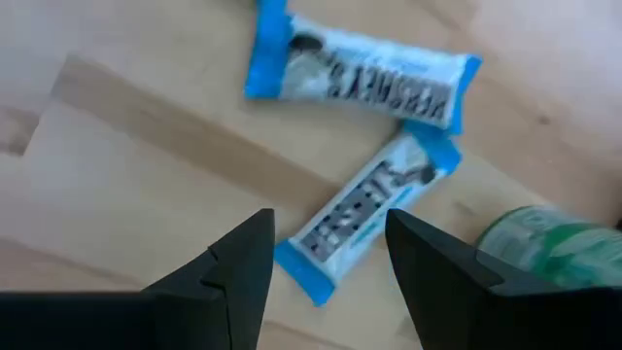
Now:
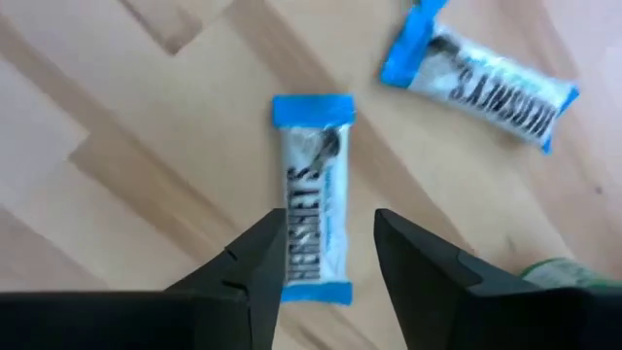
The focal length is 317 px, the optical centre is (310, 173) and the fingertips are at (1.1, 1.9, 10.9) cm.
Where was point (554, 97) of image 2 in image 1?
[448, 73]
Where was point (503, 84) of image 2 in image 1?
[382, 72]
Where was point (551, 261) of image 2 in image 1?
[513, 212]
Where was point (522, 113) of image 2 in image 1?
[413, 99]
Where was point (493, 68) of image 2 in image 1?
[366, 57]
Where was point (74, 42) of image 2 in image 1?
out of view
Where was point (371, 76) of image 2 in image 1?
[242, 96]
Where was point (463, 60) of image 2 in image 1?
[329, 56]
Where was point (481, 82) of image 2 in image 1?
[357, 75]
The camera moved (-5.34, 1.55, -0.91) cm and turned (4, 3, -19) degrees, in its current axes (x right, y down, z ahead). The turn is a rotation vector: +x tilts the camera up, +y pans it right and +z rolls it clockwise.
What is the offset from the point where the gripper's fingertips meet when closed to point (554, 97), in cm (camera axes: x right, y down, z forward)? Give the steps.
Same point in image 1: (448, 73)
Lens distortion: small
Corrected for the turn = (448, 73) rotated by (-4, -3, 19) degrees = (448, 144)
Parallax in x = 448 - 554 = -106 px
Pixels from centre = 448 - 310 = 138 px
Depth = (focal length * move right - pixels from centre * move ahead) / parallax = (317 * (-5.34) - 138 * (-0.91)) / (-106) = (-1692.78 - (-125.58)) / (-106) = -1567.2 / (-106) = 14.8 cm
Right of the camera: about 11.6 cm
Down from the camera: about -3.6 cm
From the fingertips = (right, down, depth) - fingertips = (11.6, -3.6, 14.8) - (1.1, 1.9, 10.9) = (10.5, -5.5, 3.9) cm
If I closed now, would that point be between the fingertips? no
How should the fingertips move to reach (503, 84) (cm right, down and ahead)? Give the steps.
Same point in image 1: (382, 72)
Lens distortion: small
Corrected for the turn = (382, 72) rotated by (-4, -3, 19) degrees = (388, 122)
Parallax in x = 388 - 503 = -115 px
Pixels from centre = 388 - 310 = 78 px
Depth = (focal length * move right - pixels from centre * move ahead) / parallax = (317 * (-5.34) - 78 * (-0.91)) / (-115) = (-1692.78 - (-70.98)) / (-115) = -1621.8 / (-115) = 14.1 cm
Right of the camera = (x - centre x) * depth / focal length = (503 - 310) * 14.1 / 317 = 8.6 cm
Down from the camera = (y - centre y) * depth / focal length = (84 - 173) * 14.1 / 317 = -4.0 cm
From the fingertips = (right, down, depth) - fingertips = (8.6, -4.0, 14.1) - (1.1, 1.9, 10.9) = (7.5, -5.9, 3.2) cm
If I closed now, would that point be between the fingertips? no
